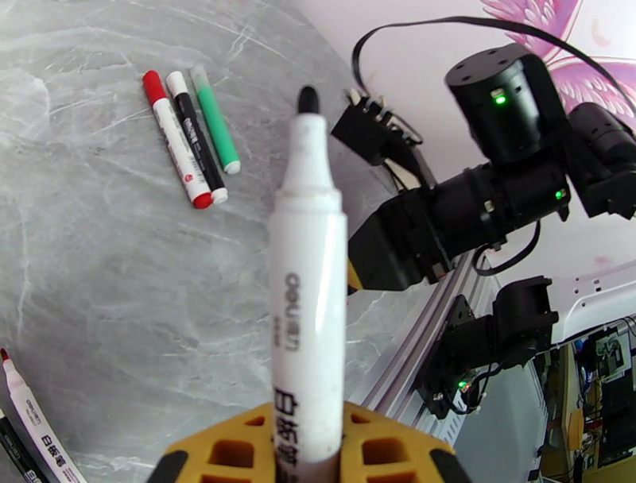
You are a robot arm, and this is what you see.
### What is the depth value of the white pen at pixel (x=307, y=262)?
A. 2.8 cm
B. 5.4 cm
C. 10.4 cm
B

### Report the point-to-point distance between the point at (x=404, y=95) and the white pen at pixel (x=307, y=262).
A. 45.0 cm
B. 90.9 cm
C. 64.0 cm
C

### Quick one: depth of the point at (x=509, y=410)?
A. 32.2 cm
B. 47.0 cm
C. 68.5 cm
B

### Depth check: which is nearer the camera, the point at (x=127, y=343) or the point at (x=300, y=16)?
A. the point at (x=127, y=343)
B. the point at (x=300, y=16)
A

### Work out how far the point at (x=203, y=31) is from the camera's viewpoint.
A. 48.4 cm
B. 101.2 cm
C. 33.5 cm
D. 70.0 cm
C

